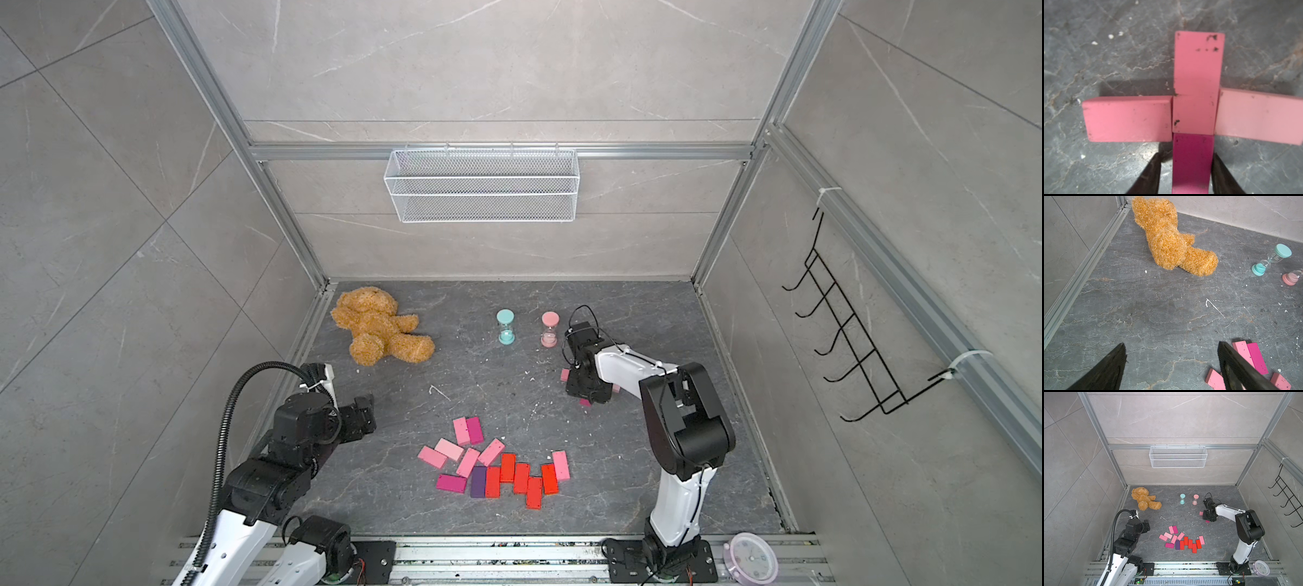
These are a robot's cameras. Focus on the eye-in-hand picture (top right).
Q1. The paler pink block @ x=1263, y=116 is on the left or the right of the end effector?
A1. right

